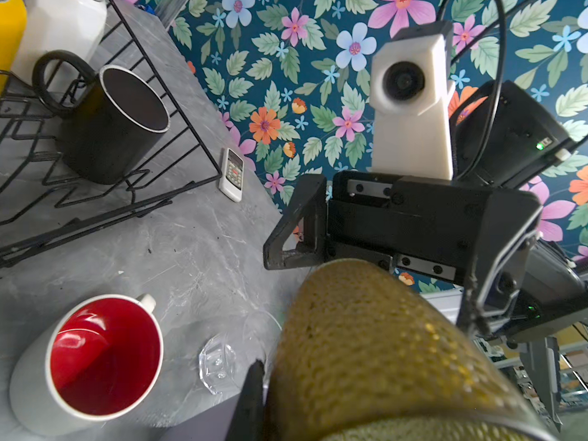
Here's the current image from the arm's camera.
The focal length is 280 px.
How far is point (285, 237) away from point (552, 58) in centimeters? Best guess: 68.3 cm.
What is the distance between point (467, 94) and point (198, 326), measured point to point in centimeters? Roughly 65.9 cm.
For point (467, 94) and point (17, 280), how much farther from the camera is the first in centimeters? My estimate is 37.3 cm.
